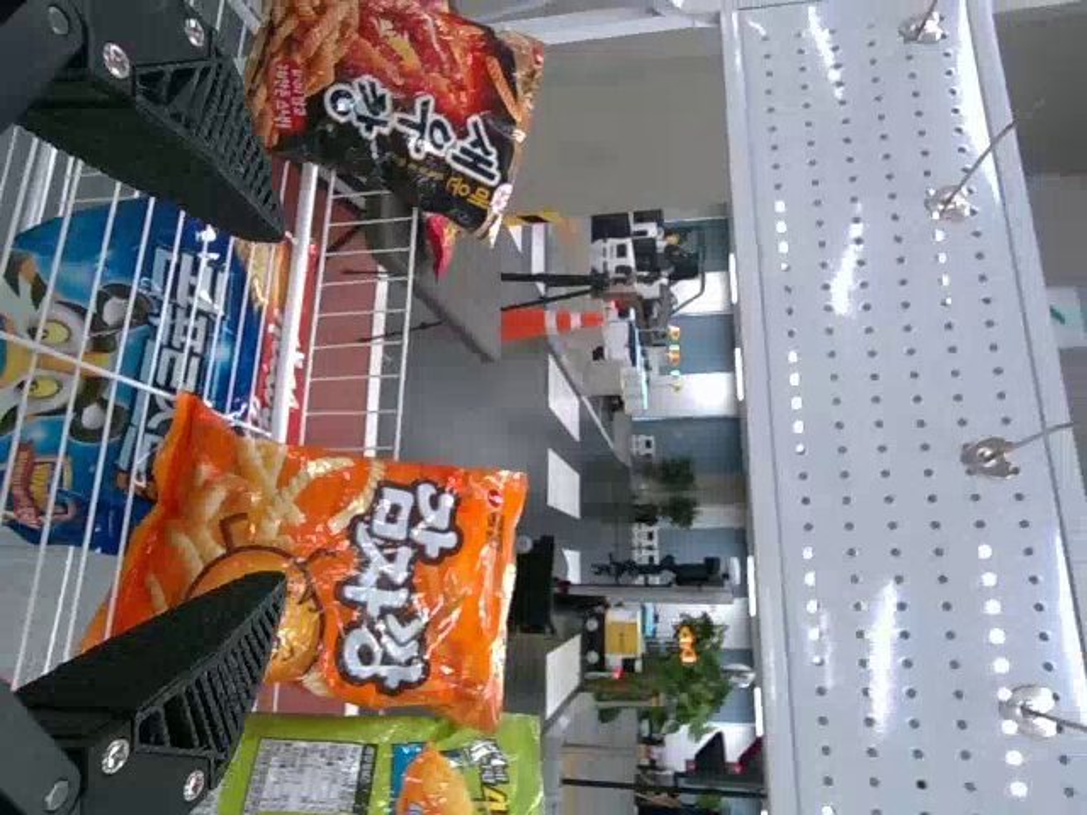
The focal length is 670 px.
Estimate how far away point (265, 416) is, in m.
0.50
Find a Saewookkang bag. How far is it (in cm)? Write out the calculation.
Location: (394, 550)
Edges: (143, 523), (509, 600)
Span in pixels = sqrt((509 - 143)^2 + (600 - 523)^2) = 374 px
Real span ≈ 21.3 cm
Depth = focal length * real span / span in pixels = 670 * 21.3 / 374 = 38.2 cm
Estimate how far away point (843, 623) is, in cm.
39.7
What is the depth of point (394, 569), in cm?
39.3
